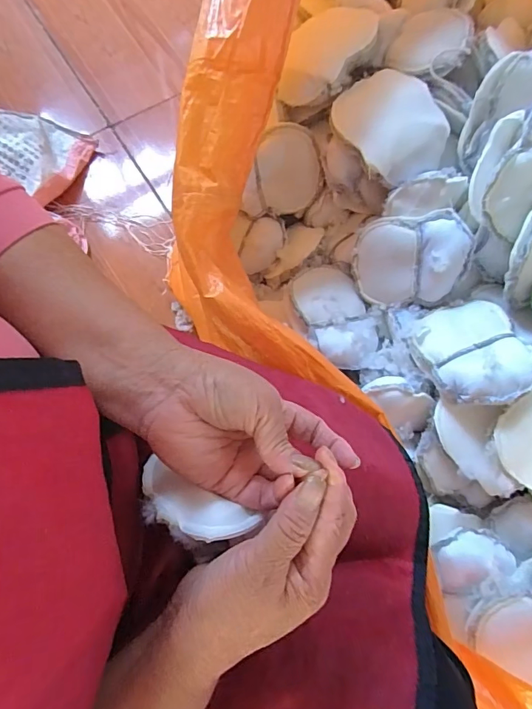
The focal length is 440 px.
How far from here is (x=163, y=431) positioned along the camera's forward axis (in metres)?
0.26

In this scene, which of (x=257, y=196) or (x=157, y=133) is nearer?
(x=257, y=196)

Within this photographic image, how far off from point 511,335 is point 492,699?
42.0cm

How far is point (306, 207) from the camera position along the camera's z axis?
2.569 feet

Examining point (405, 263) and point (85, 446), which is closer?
point (85, 446)

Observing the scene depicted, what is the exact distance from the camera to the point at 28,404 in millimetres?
175

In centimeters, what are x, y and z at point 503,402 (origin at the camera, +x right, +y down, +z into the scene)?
(29.8, 6.0, 54.8)

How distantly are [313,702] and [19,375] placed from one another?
286mm

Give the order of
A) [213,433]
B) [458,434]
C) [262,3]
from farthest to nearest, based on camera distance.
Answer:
[458,434], [262,3], [213,433]

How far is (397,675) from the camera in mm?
299

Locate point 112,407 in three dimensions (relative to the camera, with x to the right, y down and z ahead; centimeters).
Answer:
(-9.3, 3.2, 26.5)

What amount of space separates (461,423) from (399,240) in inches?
11.04

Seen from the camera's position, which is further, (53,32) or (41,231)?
(53,32)

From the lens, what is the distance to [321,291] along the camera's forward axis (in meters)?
0.71

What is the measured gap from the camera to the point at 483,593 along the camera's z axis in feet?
1.80

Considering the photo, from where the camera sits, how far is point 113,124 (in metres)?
0.97

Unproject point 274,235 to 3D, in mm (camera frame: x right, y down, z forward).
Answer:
(15, -219, 802)

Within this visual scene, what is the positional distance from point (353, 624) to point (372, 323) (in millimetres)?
461

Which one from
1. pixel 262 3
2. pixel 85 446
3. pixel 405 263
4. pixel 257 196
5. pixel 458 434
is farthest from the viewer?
pixel 257 196

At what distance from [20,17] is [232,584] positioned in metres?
1.34

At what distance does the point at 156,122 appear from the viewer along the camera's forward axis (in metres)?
1.01

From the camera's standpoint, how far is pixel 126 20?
3.436 ft

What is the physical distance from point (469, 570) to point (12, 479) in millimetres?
577
